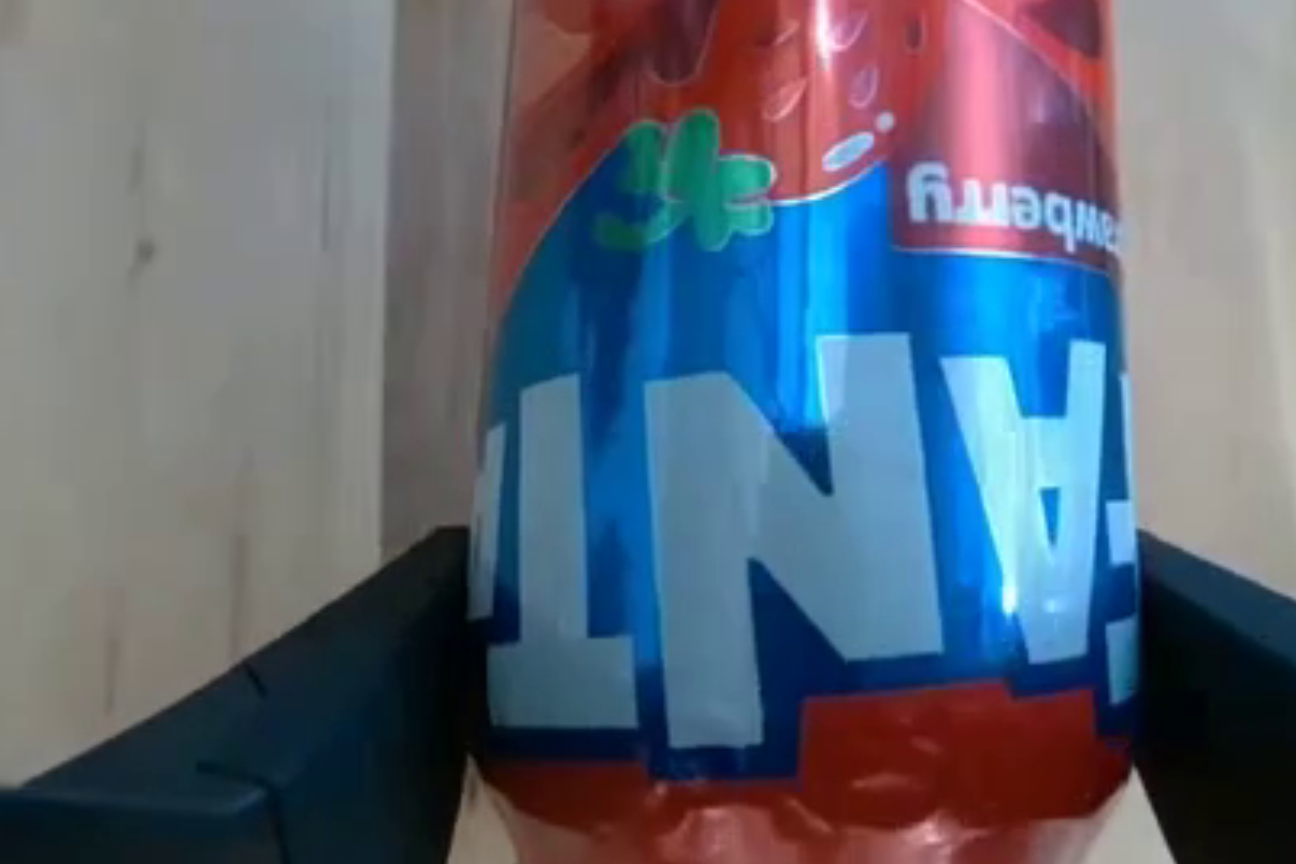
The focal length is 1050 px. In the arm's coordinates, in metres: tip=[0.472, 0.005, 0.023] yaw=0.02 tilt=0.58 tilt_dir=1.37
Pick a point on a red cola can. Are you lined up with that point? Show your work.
Red cola can: at (804, 523)
Where the gripper would land: (813, 573)
Error right in the image ~ -0.008 m
Error up in the image ~ 0.002 m
Image right, in the arm's axes = (cos(yaw), sin(yaw)) = (cos(0.02), sin(0.02)) = (1.000, 0.020)
Image up, in the arm's axes = (-sin(yaw), cos(yaw)) = (-0.020, 1.000)
Move = error right * image right + error up * image up = -0.008 * (1.000, 0.020) + 0.002 * (-0.020, 1.000) = (-0.008, 0.002) m
Target = tip + move = (0.472, 0.005) + (-0.008, 0.002) = (0.464, 0.007) m
Distance to move = sqrt((-0.008)**2 + 0.002**2) = 0.008 m
Lined up (within 0.02 m)? 0.008 < 0.02, so yes
